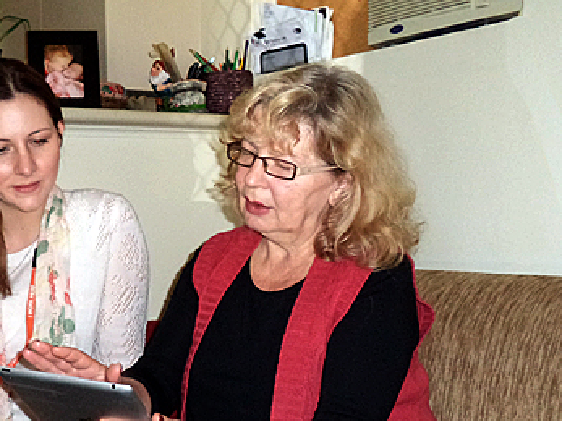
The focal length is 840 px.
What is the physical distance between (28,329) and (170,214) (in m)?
0.75

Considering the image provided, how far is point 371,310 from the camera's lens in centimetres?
122

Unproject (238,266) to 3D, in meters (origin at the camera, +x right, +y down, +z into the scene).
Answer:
(-0.07, 0.09, 1.40)

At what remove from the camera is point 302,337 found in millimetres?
1233

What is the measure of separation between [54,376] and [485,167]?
100 centimetres

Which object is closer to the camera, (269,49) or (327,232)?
(327,232)

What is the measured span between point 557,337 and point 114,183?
111cm

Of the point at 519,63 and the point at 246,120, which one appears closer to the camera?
the point at 246,120

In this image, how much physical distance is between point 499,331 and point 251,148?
517 millimetres

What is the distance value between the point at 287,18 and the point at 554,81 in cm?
83

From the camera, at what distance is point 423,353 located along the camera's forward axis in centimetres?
155

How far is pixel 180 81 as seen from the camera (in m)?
2.27

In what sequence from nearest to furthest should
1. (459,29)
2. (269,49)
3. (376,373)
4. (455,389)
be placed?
(376,373) < (455,389) < (459,29) < (269,49)

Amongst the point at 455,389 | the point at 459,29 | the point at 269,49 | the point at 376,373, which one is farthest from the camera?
the point at 269,49

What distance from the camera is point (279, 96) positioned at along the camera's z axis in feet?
4.17

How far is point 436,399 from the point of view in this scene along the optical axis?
151cm

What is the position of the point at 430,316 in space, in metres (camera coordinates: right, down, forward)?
(0.22, 0.16, 1.32)

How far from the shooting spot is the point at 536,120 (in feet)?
5.34

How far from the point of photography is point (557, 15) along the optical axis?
63.3 inches

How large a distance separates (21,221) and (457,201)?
880 millimetres

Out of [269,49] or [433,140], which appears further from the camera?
[269,49]

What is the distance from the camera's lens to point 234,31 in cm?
256

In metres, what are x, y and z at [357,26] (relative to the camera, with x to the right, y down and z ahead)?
(0.18, -0.45, 2.11)
